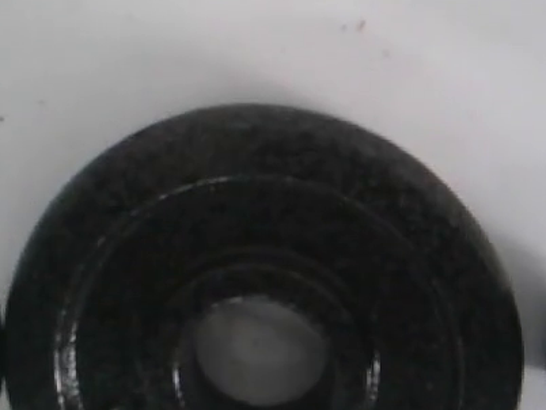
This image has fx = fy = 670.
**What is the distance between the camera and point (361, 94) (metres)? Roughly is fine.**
From the lens, point (361, 94) is about 0.11 m away.

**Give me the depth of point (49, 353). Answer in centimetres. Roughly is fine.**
The depth of point (49, 353) is 11 cm.

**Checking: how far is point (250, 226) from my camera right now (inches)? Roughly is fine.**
Point (250, 226) appears at a camera distance of 4 in.

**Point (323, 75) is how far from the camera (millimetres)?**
The distance from the camera to point (323, 75) is 113 mm.

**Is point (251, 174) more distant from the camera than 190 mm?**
no

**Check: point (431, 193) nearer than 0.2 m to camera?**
yes

